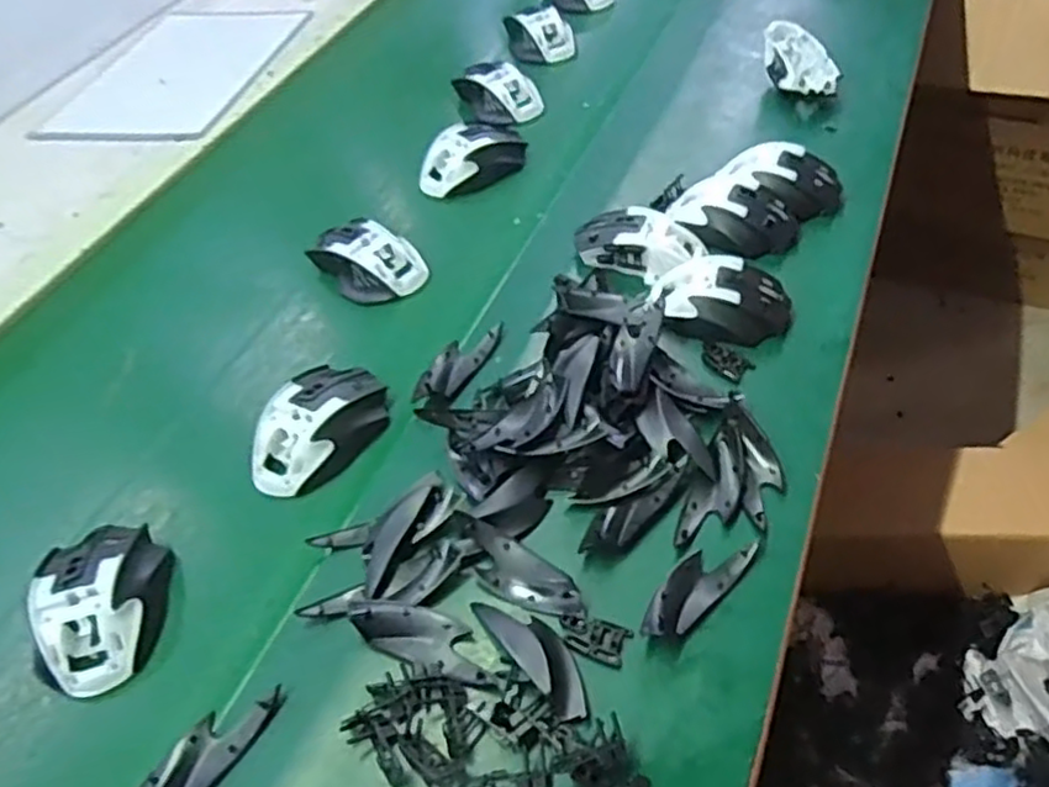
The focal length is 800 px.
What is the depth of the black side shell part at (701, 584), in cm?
50.7
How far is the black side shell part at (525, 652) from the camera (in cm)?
47.7
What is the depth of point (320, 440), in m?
0.562
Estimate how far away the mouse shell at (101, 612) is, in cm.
49.8
